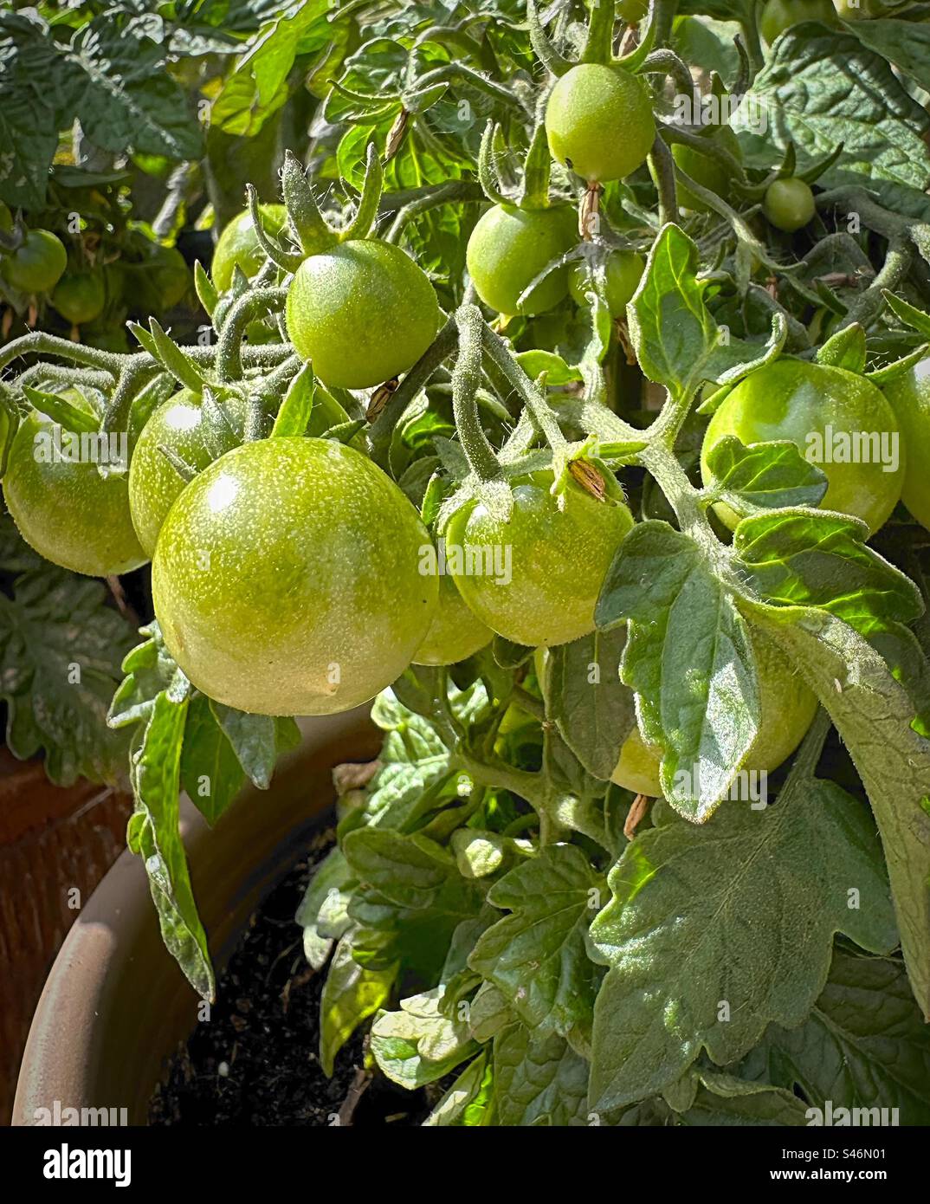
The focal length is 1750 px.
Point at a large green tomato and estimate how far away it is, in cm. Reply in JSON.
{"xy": [291, 579], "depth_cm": 31.5}
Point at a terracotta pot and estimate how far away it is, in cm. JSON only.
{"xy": [129, 957], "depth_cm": 56.9}
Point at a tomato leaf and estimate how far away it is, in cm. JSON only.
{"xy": [716, 937], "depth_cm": 38.7}
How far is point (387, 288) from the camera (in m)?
0.343
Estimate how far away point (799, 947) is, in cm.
38.8
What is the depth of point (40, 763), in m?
0.722
